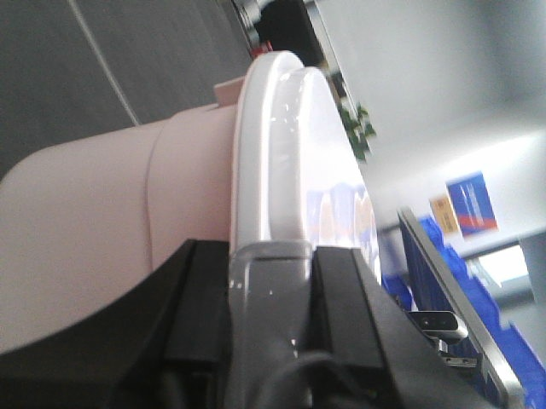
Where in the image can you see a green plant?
(358, 131)

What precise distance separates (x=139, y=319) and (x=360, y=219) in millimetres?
173

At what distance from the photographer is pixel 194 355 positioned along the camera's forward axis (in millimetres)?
76

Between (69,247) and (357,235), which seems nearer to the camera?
(69,247)

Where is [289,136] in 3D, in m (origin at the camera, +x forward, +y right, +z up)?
(0.118, 0.008, 0.014)

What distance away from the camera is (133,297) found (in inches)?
3.35

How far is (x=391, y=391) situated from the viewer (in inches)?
2.64

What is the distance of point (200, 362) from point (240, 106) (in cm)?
7.7

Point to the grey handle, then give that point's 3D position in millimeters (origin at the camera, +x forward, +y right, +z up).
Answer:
[266,298], at (96, 1, -26)

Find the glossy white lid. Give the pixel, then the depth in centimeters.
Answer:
(286, 145), 11.6 centimeters

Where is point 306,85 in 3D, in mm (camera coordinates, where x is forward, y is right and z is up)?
(142, 15, 34)

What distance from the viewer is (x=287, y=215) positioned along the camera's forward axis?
111mm

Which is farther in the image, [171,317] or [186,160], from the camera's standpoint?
[186,160]

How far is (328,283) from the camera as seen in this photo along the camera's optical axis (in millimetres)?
95

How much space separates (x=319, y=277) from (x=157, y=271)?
3.7 cm

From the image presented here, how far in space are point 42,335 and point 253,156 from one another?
160mm

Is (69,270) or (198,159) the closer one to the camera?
(198,159)

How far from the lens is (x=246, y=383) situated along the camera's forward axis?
8.4 cm

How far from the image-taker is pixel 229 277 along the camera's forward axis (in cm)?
9.9

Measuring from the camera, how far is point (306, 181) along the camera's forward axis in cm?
11.8
